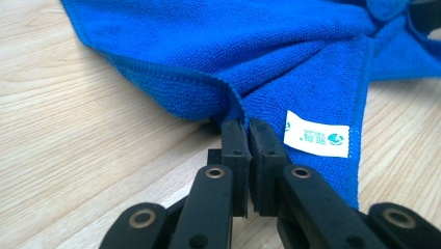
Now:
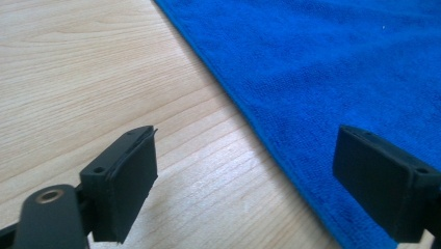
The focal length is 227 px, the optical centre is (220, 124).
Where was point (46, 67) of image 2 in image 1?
out of view
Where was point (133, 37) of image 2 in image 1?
[52, 100]
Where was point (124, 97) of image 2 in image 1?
[24, 196]
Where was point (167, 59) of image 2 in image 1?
[93, 128]
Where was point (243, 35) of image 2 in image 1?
hidden
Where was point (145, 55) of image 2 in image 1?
[63, 125]
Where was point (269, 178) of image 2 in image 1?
out of view
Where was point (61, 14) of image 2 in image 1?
out of view
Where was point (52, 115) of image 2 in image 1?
out of view
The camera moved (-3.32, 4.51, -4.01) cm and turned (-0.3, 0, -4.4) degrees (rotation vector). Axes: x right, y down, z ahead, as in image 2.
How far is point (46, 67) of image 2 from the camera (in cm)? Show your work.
In image 1: out of view, so can't triangulate
Depth ≈ 15.3 cm
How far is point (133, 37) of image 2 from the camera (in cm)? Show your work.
In image 1: (52, 100)
Lens distortion: small
Without the rotation = (52, 100) rotated by (0.3, 0, 4.4) degrees = (54, 86)
Shift in x = 54 − 133 = -79 px
Pixels from centre = 54 − 220 = -166 px
Depth = (focal length × move right − pixels from centre × move ahead) ÷ shift = (227 × (-3.32) − (-166) × (-4.01)) ÷ (-79) = (-753.64 − 665.66) ÷ (-79) = -1419.3 ÷ (-79) = 18.0 cm
